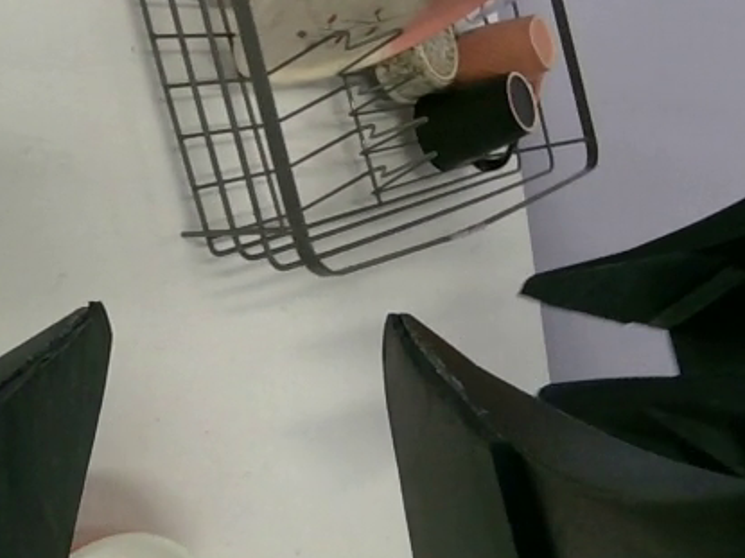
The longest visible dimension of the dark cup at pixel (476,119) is 4 in.
